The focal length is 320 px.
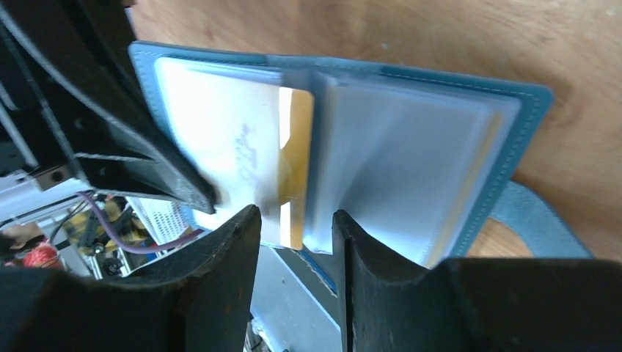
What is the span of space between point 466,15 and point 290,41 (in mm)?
124

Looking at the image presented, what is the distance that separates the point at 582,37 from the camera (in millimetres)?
97

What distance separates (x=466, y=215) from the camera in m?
0.123

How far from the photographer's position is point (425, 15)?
134 mm

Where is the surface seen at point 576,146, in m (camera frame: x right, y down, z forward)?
(0.094, -0.010, 0.109)

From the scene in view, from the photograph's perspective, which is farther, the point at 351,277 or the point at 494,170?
the point at 494,170

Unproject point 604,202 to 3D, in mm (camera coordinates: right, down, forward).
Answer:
(104, 10, 109)

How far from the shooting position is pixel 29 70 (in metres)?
0.137

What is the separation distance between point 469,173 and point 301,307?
36.2cm

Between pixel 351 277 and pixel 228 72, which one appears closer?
pixel 351 277

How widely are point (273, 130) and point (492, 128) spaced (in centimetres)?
7.6

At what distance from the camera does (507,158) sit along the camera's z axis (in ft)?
0.360

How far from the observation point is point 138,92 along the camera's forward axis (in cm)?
15.0

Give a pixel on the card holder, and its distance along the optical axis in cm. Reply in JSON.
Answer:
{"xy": [411, 147], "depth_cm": 11.4}

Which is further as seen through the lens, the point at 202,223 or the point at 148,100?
the point at 202,223

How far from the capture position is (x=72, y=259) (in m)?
0.773

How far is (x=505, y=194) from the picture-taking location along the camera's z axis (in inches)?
5.28

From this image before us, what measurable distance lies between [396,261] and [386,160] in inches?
1.97
